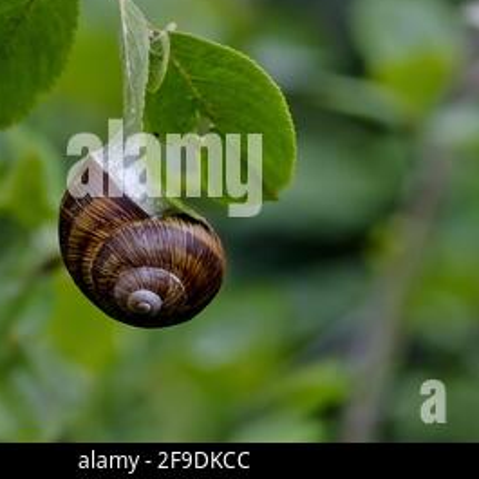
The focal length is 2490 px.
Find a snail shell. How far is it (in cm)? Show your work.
Pixel: (140, 257)
Opposite edges: (60, 219), (214, 295)
Apparent span = sqrt((214 - 60)^2 + (295 - 219)^2) = 172 px
True span ≈ 3.4 cm
Depth = focal length * true span / apparent span = 2490 * 3.4 / 172 = 49.2 cm
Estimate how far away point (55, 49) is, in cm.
52.1
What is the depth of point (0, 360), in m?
0.624
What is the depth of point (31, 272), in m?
0.635
